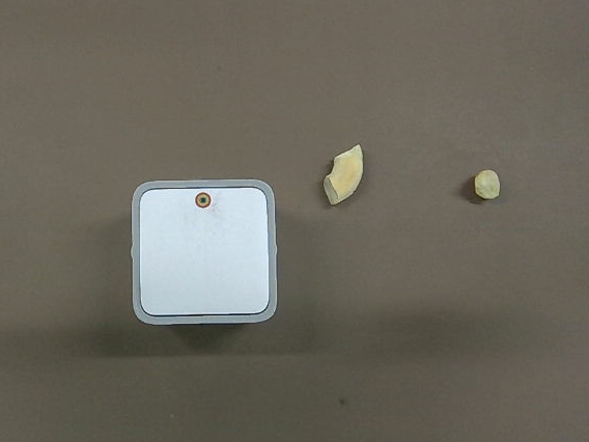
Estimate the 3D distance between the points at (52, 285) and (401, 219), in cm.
42.6
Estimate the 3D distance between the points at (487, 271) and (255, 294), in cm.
31.0
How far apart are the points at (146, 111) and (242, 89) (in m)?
0.12
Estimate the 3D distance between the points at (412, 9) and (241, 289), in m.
0.43
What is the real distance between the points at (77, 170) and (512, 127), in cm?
53.7
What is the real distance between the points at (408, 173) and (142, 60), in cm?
35.5
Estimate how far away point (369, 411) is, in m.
0.84
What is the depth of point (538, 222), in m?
0.85
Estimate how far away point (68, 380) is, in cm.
84.1
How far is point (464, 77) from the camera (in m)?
0.88
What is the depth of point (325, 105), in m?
0.88
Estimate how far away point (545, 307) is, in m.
0.84
